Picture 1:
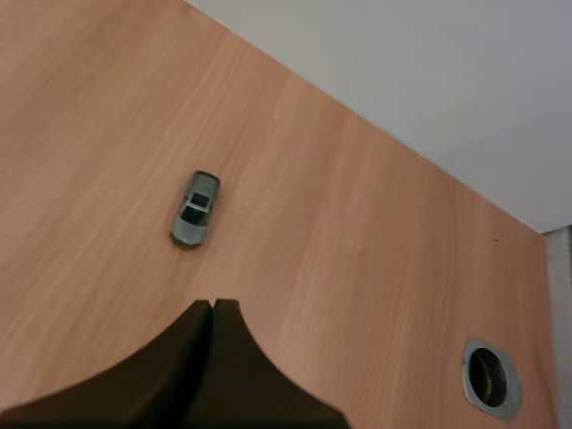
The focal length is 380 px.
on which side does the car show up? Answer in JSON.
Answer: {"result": "left"}
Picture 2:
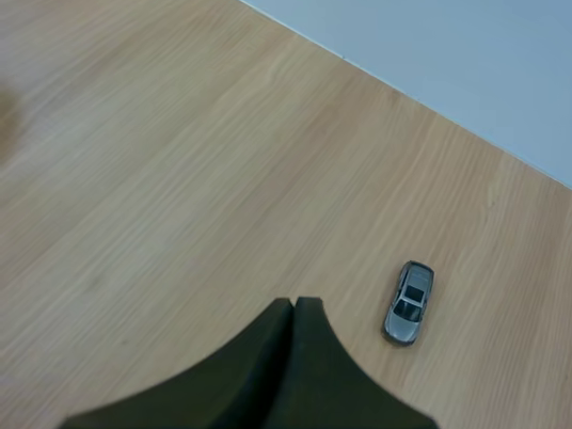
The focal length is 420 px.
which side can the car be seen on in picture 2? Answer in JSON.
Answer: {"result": "right"}
